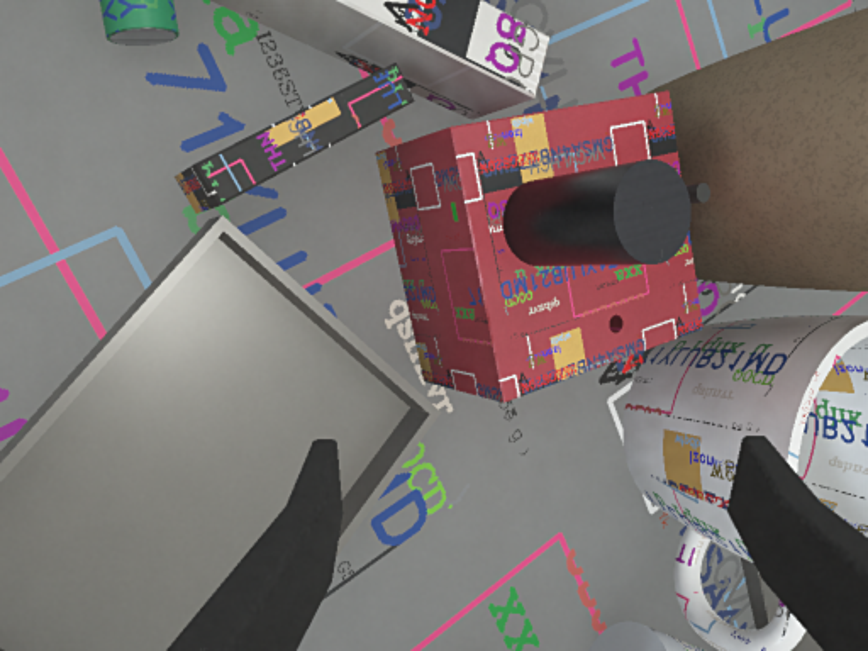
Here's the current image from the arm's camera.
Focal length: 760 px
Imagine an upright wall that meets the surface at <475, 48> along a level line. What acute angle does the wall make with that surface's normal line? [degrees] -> ~0 deg
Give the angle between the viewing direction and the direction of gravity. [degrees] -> ~29 deg
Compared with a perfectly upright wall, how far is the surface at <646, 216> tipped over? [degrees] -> ~90 deg
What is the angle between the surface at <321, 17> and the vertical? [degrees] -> ~0 deg
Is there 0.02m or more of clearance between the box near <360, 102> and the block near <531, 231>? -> no
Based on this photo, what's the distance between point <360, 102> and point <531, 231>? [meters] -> ~0.06m
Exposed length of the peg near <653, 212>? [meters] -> ~0.04m
